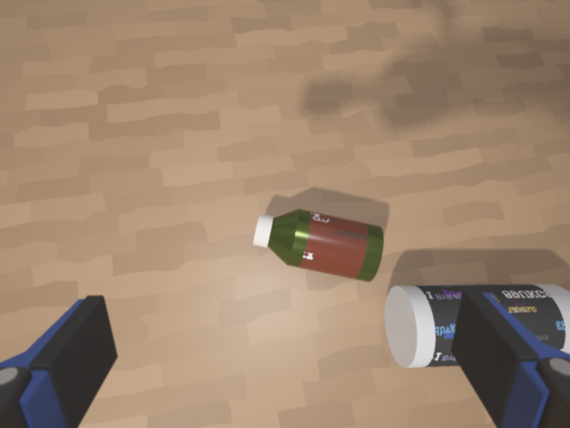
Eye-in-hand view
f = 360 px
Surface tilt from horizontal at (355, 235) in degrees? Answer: 15 degrees
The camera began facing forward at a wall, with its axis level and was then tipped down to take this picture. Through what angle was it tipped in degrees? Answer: 72 degrees
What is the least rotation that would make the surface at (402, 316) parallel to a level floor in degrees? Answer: 90 degrees
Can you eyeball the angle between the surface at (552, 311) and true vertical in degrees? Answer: 76 degrees
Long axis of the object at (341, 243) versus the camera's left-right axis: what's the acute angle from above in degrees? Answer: 11 degrees
